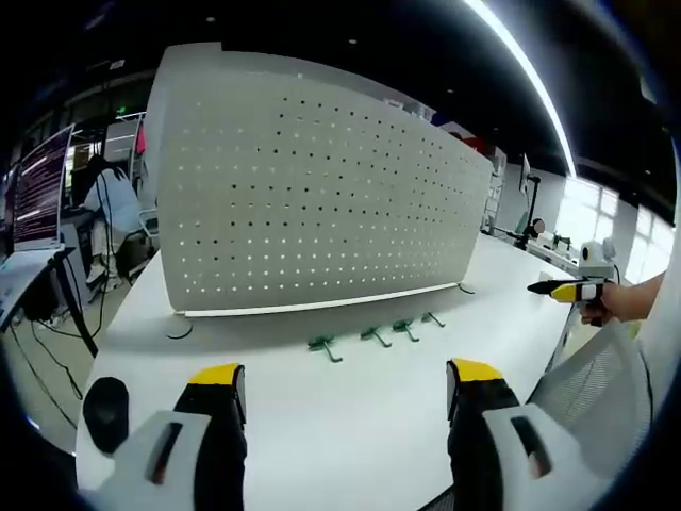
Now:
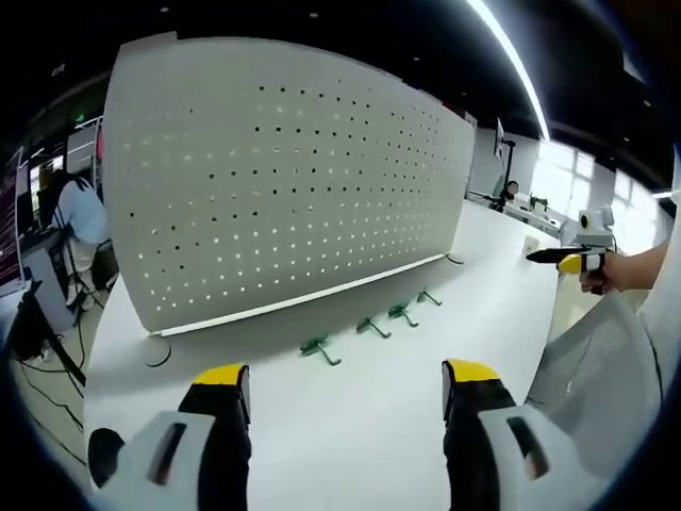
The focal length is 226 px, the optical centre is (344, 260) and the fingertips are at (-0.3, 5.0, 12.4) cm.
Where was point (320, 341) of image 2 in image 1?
[326, 341]
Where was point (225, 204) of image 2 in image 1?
[260, 212]
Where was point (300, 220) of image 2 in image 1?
[323, 235]
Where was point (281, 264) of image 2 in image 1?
[302, 270]
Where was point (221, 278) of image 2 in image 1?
[249, 274]
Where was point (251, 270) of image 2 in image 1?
[275, 272]
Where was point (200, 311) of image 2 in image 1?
[224, 300]
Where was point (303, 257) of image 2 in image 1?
[322, 267]
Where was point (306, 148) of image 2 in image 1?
[334, 173]
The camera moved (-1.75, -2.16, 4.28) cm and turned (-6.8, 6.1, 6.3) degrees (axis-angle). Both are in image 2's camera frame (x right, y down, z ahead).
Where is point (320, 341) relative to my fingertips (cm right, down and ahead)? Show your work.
Match in image 1: (326, 341)
Lens distortion: small
Corrected for the turn = (326, 341) rotated by (6.8, -6.1, -6.3) degrees = (310, 315)
Shift in y = 315 − 341 = -26 px
Pixels from centre = 315 − 260 = 55 px
Depth = (focal length × move down − pixels from centre × move ahead) ÷ shift = (226 × (-2.16) − 55 × 4.28) ÷ (-26) = (-488.16 − 235.4) ÷ (-26) = -723.56 ÷ (-26) = 27.8 cm
Right of the camera ≈ -3.1 cm
Down from the camera ≈ 10.5 cm
From the fingertips = (right, down, depth) − fingertips = (-3.1, 10.5, 27.8) − (-0.3, 5.0, 12.4) = (-2.8, 5.5, 15.4) cm
Between the fingers? no
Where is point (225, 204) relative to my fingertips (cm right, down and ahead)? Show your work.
Match in image 1: (260, 212)
Lens distortion: too large to triangulate
Depth ≈ 22.9 cm
Right of the camera ≈ -13.8 cm
Down from the camera ≈ -6.4 cm
From the fingertips = (right, down, depth) − fingertips = (-13.8, -6.4, 22.9) − (-0.3, 5.0, 12.4) = (-13.5, -11.4, 10.5) cm
Between the fingers? no
